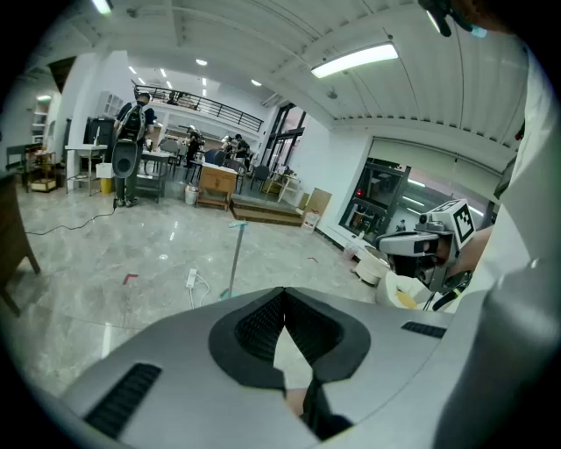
how far the spot at pixel (318, 288) from the spot at pixel (360, 292)
Report lengths in feet. -> around 1.8 ft
Where along the depth axis is the spot at pixel (171, 232), counting from the camera (feet)? -> around 3.4 ft
Which of the spot at pixel (356, 174) and the spot at pixel (360, 292) is at the greater distance from the camera? -> the spot at pixel (356, 174)
